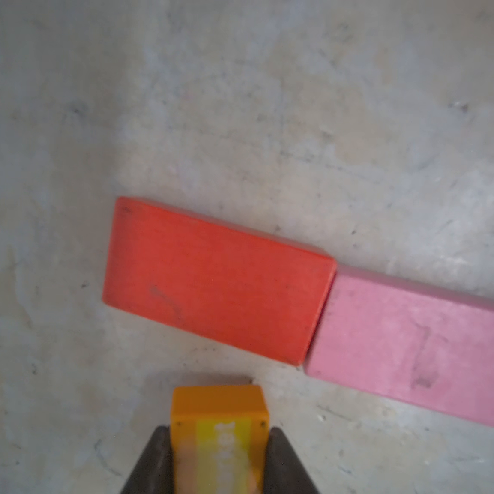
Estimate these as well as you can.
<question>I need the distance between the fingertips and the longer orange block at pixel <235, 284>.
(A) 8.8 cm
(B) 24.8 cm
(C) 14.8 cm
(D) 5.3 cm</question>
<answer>D</answer>
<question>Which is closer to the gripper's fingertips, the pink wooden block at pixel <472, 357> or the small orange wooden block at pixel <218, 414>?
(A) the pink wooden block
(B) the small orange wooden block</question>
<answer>B</answer>
